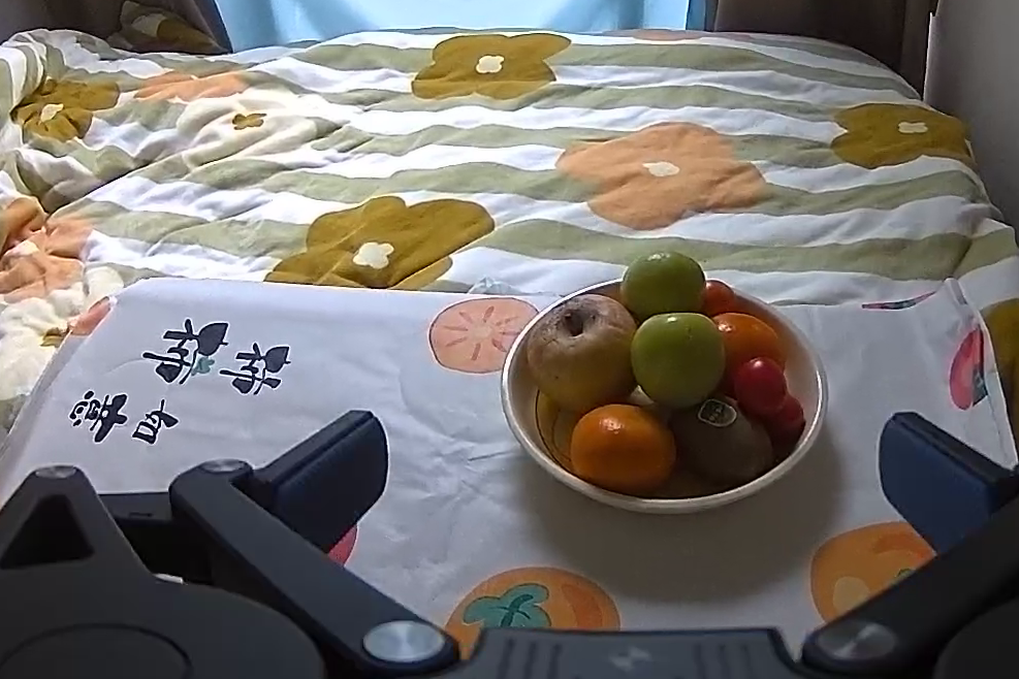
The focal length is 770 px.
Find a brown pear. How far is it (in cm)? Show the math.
Location: (582, 350)
Endpoints: (525, 374), (634, 335)
Size in pixels = sqrt((634 - 525)^2 + (374 - 335)^2) = 116 px
Real size ≈ 7.2 cm
Distance = focal length * real size / size in pixels = 770 * 7.2 / 116 = 47.8 cm
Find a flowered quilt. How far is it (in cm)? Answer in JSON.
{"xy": [463, 150], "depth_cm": 115.5}
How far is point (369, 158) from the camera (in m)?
1.16
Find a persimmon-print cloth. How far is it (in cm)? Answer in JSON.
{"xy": [410, 417], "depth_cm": 48.7}
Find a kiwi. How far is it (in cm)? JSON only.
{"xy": [726, 441], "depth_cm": 42.6}
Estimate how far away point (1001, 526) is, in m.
0.07
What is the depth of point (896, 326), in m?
0.56
